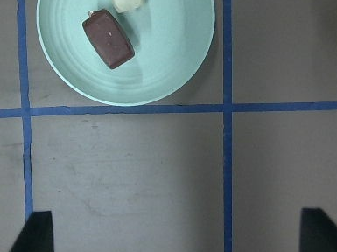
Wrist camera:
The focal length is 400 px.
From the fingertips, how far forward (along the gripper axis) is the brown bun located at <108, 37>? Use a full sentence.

The forward distance from the fingertips along the tool axis to the brown bun located at <108, 37> is 281 millimeters.

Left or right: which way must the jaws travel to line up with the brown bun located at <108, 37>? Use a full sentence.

In the photo, the brown bun located at <108, 37> is found to the left of the gripper.

